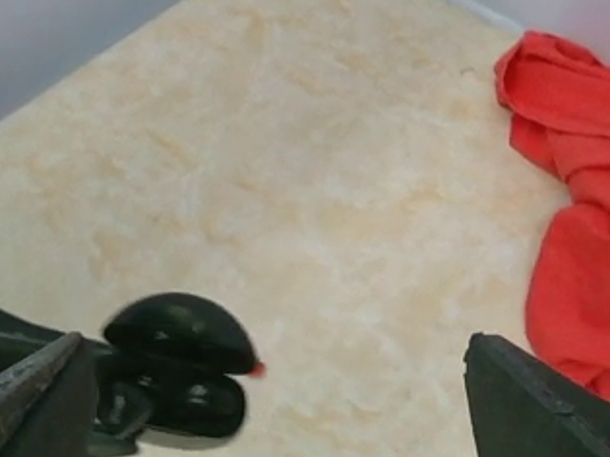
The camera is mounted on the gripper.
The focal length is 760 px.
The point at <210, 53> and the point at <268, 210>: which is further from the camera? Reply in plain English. Comparing how far the point at <210, 53> and the point at <268, 210> are from the camera, the farther is the point at <210, 53>.
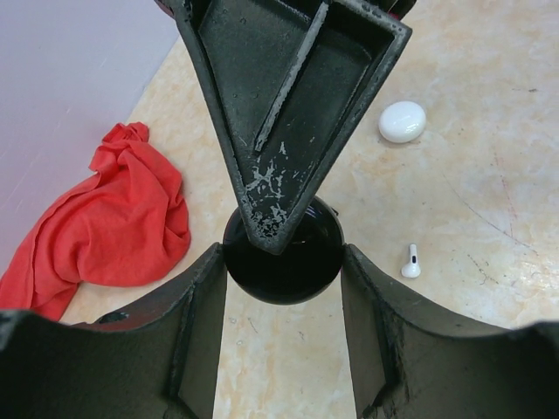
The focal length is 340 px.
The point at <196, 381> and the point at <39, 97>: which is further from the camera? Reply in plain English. Comparing how far the point at <196, 381> and the point at <39, 97> are from the camera, the farther is the point at <39, 97>.
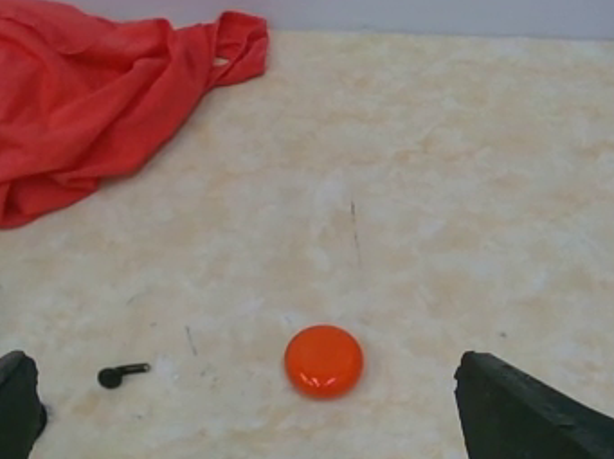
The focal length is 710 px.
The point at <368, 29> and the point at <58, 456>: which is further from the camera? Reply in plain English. Comparing how far the point at <368, 29> and the point at <58, 456> are from the camera, the farther is the point at <368, 29>.
